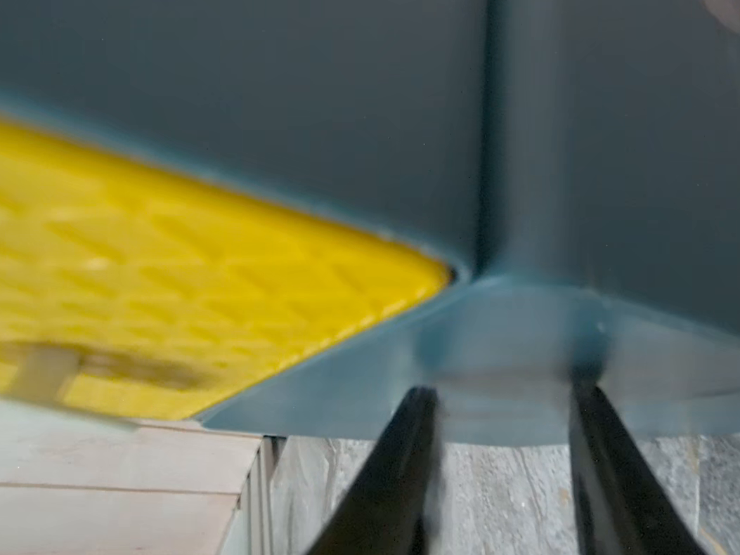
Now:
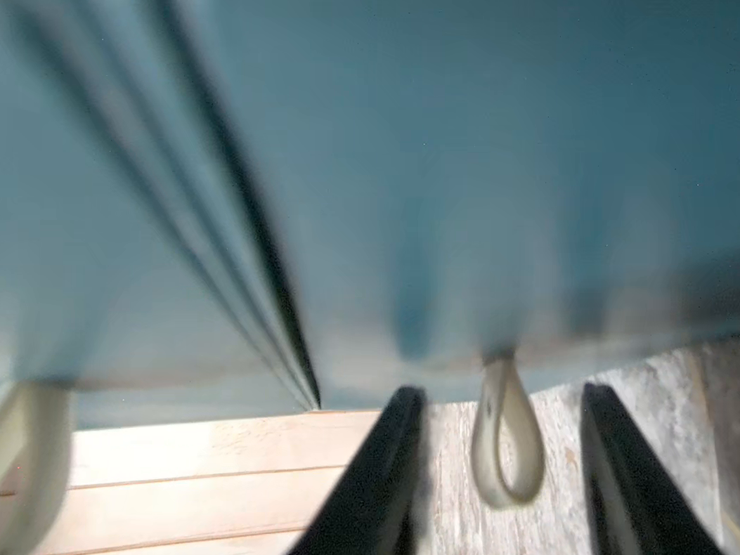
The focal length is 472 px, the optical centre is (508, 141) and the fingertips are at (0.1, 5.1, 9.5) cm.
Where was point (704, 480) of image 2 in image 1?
[689, 510]
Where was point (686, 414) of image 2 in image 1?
[679, 471]
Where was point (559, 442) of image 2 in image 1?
[551, 484]
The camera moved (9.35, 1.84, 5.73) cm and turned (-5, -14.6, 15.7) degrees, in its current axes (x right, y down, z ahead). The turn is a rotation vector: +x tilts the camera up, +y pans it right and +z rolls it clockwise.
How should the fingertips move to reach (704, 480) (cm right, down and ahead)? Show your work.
In image 1: (689, 510)
Lens distortion: small
With the camera's turn undone = (689, 510) rotated by (5, 14.6, -15.7) degrees = (932, 419)
Disparity in x = 932 − 704 = 228 px
Pixels from centre = 932 − 508 = 424 px
Depth = (focal length × move right − pixels from centre × move ahead) / disparity = (472 × 9.35 − 424 × 5.73) / 228 = (4413.2 − 2429.52) / 228 = 1983.68 / 228 = 8.7 cm
Right of the camera ≈ 3.6 cm
Down from the camera ≈ 5.8 cm
Offset = (right, down, depth) − fingertips = (3.6, 5.8, 8.7) − (0.1, 5.1, 9.5) = (3.5, 0.7, -0.8) cm
If I closed now, would that point be between the fingertips? maybe
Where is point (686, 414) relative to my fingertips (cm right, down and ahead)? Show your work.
In image 1: (679, 471)
Lens distortion: small
With the camera's turn undone = (679, 471) rotated by (5, 14.6, -15.7) degrees = (909, 380)
Disparity in x = 909 − 686 = 223 px
Pixels from centre = 909 − 508 = 401 px
Depth = (focal length × move right − pixels from centre × move ahead) / disparity = (472 × 9.35 − 401 × 5.73) / 223 = (4413.2 − 2297.73) / 223 = 2115.47 / 223 = 9.5 cm
Right of the camera ≈ 3.6 cm
Down from the camera ≈ 5.1 cm
Offset = (right, down, depth) − fingertips = (3.6, 5.1, 9.5) − (0.1, 5.1, 9.5) = (3.5, 0.0, 0.0) cm
If I closed now, would that point be between the fingertips? maybe
